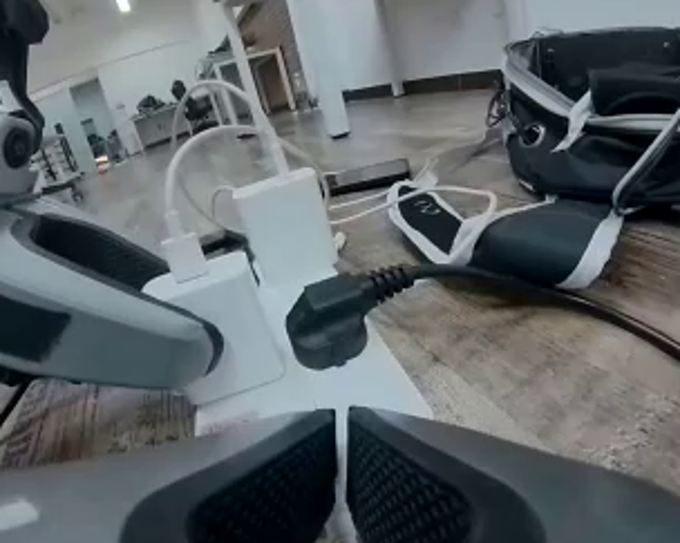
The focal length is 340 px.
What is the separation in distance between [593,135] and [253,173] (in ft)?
2.345

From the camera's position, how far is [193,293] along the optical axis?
0.431 ft

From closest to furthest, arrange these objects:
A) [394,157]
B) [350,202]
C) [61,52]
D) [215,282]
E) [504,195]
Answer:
[215,282] < [504,195] < [350,202] < [394,157] < [61,52]

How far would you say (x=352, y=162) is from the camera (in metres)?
0.629

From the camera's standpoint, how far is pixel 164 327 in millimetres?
108

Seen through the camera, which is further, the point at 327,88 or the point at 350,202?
the point at 327,88

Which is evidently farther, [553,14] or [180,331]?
[553,14]

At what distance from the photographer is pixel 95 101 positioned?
4.979 metres

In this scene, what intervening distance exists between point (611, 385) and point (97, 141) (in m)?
7.431

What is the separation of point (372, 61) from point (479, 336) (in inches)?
97.40

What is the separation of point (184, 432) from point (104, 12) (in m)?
7.397

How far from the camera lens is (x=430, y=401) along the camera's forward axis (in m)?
0.152

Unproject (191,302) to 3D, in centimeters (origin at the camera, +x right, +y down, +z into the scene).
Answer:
(-6.1, 1.3, 13.2)

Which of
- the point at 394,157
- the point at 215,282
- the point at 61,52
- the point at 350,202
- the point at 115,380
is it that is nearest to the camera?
the point at 115,380

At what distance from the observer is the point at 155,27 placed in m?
4.737

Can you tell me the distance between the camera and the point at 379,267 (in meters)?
0.267

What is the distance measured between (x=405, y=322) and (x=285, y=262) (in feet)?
0.280

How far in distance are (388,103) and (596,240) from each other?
170.8 centimetres

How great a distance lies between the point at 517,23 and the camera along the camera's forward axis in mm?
1075

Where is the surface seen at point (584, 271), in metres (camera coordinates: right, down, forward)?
(0.127, 0.002, 0.151)

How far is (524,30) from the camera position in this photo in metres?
1.092

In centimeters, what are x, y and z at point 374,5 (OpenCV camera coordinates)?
(20.8, -163.9, 171.8)
